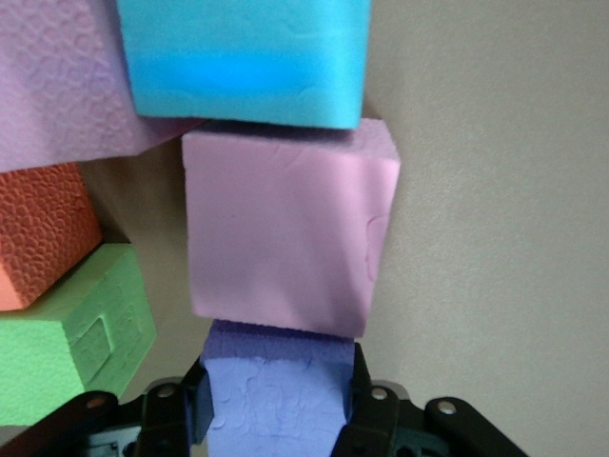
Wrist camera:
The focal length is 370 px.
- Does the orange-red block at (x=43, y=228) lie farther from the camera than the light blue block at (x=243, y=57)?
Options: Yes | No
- Yes
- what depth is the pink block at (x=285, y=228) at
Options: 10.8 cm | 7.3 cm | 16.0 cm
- 10.8 cm
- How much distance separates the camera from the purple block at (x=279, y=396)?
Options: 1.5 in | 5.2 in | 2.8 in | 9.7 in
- 5.2 in
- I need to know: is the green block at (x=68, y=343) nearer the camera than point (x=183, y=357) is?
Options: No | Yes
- Yes
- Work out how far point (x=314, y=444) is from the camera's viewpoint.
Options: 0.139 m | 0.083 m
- 0.139 m
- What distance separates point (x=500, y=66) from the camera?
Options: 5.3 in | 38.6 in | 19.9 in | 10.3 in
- 5.3 in
